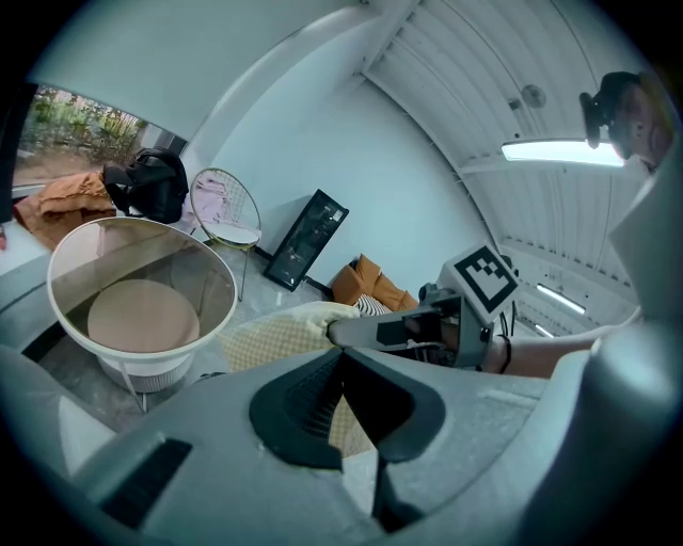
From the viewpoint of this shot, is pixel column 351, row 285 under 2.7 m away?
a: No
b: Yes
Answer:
b
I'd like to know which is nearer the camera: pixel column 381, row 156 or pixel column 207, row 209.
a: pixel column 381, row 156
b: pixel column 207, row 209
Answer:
b
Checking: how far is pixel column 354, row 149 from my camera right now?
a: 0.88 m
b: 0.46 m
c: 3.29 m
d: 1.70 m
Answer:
d
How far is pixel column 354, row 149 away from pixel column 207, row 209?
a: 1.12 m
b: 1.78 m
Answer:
b
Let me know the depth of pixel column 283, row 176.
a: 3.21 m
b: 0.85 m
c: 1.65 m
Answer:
c
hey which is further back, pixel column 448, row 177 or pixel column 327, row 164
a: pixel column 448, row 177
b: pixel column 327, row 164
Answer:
a
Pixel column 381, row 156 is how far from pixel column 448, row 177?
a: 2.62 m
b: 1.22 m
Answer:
b
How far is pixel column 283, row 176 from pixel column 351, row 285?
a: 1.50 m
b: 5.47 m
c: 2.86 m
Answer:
a
